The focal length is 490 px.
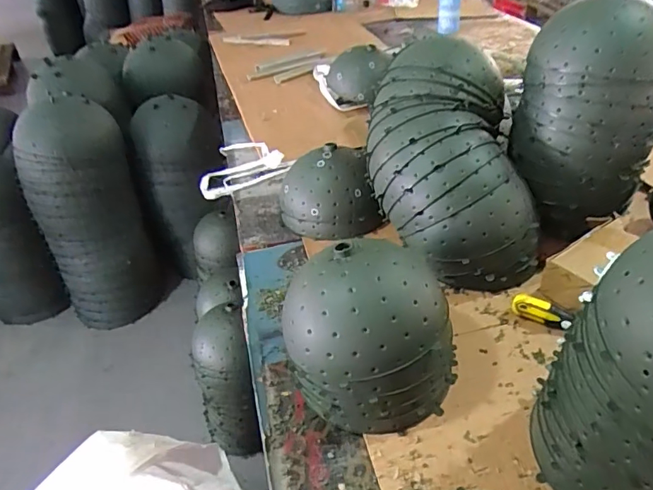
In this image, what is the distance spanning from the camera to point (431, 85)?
0.757m

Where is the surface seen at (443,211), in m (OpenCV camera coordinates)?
(0.171, -0.049, 0.715)

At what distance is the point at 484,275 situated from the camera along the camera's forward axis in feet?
2.432

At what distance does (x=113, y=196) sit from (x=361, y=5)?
4.700 ft

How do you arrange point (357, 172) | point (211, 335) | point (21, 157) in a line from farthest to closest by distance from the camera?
point (21, 157) > point (211, 335) > point (357, 172)

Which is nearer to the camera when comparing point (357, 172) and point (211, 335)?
point (357, 172)

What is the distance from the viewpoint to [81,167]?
1.608 metres

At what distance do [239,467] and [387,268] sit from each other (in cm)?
104.2

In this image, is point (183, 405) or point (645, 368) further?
point (183, 405)

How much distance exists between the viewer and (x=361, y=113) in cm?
133.4

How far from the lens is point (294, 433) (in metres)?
0.603

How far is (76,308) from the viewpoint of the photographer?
6.205ft

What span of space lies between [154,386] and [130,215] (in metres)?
0.640

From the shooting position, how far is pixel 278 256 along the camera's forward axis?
2.898 feet

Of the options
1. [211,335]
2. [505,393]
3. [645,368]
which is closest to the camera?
[645,368]

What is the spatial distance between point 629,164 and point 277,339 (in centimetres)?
58.3

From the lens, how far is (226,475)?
108.9cm

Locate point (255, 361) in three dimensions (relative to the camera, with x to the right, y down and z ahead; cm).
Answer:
(-10.0, 16.5, 69.9)

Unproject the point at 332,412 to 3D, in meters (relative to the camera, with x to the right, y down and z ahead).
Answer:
(0.008, 0.198, 0.582)

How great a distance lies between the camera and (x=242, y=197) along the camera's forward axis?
108.7cm

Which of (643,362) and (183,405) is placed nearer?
(643,362)

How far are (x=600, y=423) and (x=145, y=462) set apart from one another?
32.81 inches

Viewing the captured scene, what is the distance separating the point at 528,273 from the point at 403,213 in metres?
0.219
